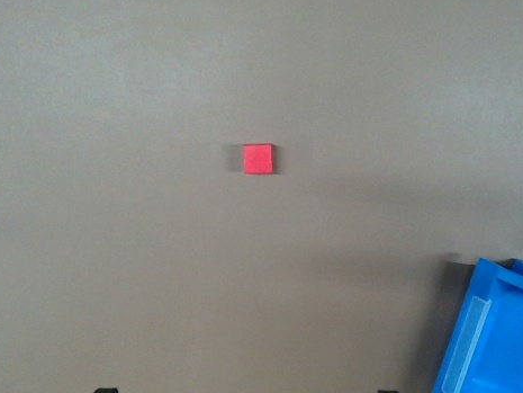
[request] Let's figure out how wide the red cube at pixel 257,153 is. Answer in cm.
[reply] Around 3.7 centimeters.
